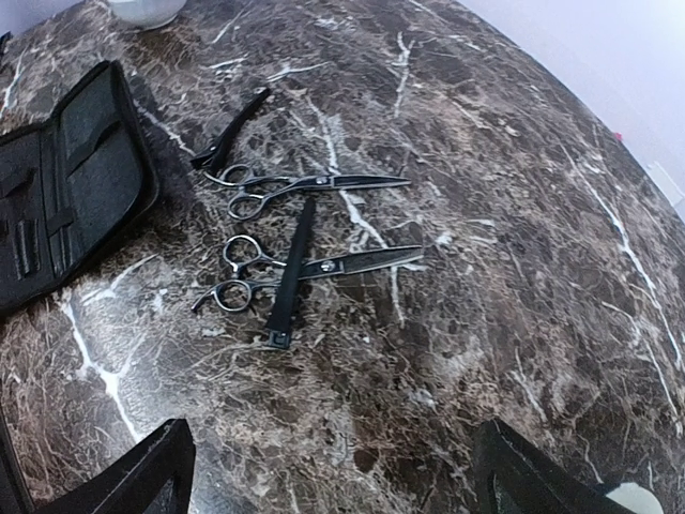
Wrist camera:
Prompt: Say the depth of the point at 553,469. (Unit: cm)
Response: 6.2 cm.

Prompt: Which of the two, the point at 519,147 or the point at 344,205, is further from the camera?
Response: The point at 519,147.

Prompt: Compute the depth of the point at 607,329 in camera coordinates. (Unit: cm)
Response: 25.0 cm.

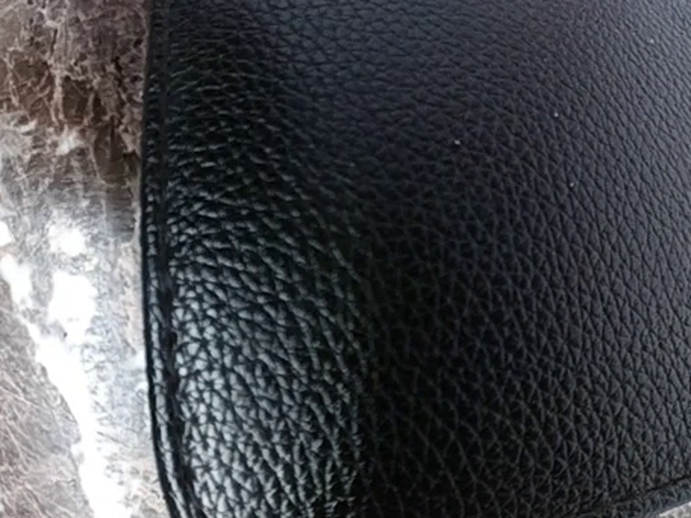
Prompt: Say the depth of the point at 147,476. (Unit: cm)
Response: 9.2 cm.

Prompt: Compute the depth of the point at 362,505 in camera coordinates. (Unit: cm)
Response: 5.5 cm.

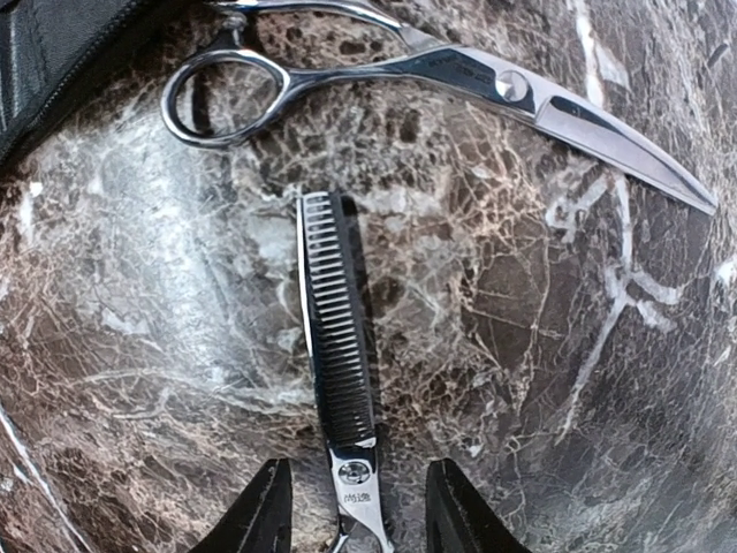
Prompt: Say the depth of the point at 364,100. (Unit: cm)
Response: 8.2 cm.

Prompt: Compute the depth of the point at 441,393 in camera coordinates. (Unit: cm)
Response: 9.6 cm.

